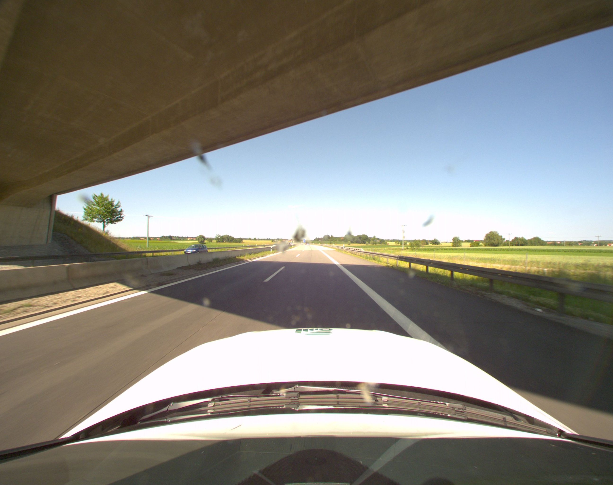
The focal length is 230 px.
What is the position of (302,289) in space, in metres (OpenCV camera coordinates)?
(-0.28, 1.59, 7.63)

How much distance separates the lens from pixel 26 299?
20.2ft

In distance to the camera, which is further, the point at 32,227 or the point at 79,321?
the point at 32,227

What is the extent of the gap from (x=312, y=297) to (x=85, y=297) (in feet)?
22.4

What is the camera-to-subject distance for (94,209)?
1290 inches

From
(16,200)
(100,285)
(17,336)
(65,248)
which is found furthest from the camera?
(65,248)

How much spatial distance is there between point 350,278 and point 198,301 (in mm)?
5914

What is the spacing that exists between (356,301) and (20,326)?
6.97m

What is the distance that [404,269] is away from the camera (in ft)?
39.0

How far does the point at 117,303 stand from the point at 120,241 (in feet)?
124

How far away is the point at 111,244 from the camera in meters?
31.2

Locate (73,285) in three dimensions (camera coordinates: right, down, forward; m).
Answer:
(-7.75, 1.44, 7.50)

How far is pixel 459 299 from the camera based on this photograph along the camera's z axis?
591 cm

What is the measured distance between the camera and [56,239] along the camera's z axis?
25885 mm

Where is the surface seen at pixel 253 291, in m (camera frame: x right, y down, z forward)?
(-1.86, 1.61, 7.47)

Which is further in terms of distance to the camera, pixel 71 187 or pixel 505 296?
pixel 71 187

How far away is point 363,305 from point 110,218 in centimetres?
4203

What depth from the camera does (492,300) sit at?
5.92 metres

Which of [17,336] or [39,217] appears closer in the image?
[17,336]

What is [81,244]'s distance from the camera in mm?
27242

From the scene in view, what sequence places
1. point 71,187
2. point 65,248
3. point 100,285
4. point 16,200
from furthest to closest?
point 65,248, point 16,200, point 71,187, point 100,285

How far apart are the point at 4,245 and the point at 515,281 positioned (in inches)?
1440

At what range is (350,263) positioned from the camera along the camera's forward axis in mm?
16681
